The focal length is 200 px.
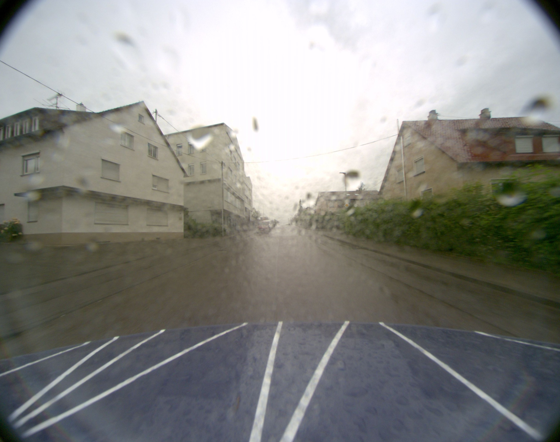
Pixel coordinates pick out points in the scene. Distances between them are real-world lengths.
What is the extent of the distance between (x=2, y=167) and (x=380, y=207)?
25.2 m

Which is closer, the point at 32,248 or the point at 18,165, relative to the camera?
the point at 32,248

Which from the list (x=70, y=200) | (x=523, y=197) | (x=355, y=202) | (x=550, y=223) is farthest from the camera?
(x=355, y=202)

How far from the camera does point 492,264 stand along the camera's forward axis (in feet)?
19.4

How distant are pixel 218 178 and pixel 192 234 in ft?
28.0

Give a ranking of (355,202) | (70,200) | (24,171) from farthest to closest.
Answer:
(355,202) → (24,171) → (70,200)

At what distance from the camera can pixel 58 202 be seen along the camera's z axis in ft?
38.1

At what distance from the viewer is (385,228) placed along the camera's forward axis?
11386mm

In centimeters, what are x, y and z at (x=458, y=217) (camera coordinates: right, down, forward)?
(632, -21, 701)

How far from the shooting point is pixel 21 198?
12194mm

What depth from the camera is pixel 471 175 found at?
1185cm

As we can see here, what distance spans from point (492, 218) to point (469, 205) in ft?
3.03

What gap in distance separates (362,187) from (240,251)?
236 ft

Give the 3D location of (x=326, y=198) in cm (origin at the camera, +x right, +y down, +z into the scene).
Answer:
(1106, -595, 4792)

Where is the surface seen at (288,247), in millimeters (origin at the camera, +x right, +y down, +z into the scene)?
(499, 1566, 12533)

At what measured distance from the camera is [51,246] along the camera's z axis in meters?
11.6

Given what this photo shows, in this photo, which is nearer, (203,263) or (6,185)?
(203,263)

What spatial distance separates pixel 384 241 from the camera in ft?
39.1

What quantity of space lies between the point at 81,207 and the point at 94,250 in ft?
12.1

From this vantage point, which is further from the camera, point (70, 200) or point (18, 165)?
point (18, 165)

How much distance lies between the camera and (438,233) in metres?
7.61

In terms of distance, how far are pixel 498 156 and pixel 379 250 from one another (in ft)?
33.5

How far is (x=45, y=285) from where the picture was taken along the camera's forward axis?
543 centimetres
